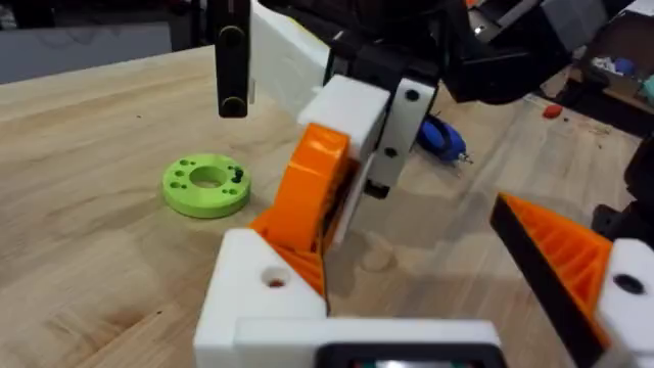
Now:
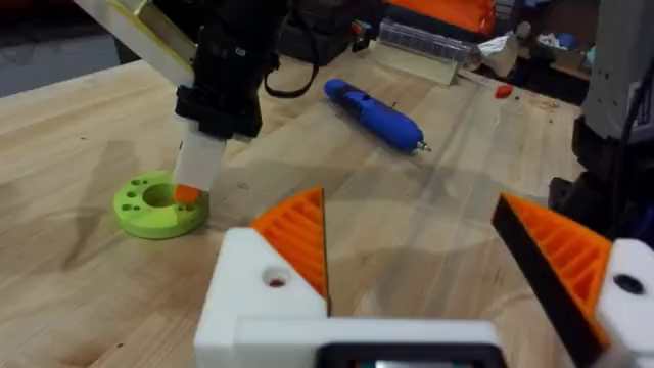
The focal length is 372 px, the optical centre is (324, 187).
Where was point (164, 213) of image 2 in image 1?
[207, 194]
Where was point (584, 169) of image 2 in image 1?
[633, 198]
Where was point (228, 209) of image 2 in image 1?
[267, 198]
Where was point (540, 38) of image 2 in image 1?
[594, 61]
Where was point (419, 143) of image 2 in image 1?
[461, 154]
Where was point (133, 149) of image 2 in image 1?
[183, 132]
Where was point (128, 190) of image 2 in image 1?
[176, 169]
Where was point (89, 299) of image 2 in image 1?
[134, 266]
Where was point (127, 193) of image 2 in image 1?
[175, 172]
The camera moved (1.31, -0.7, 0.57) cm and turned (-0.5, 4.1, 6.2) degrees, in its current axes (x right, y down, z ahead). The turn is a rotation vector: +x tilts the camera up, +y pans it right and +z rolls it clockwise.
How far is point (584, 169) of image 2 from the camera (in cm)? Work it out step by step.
Same point in image 1: (633, 198)
Lens distortion: small
Corrected for the turn = (633, 198) rotated by (0.5, -4.1, -6.2) degrees = (590, 164)
Shift in x = 590 - 584 = 6 px, too small to triangulate
Estimated depth ≈ 60.4 cm
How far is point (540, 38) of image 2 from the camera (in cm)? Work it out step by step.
Same point in image 1: (594, 61)
Lens distortion: small
Corrected for the turn = (594, 61) rotated by (0.5, -4.1, -6.2) degrees = (542, 37)
Shift in x = 542 - 540 = 2 px, too small to triangulate
Estimated depth ≈ 161.3 cm
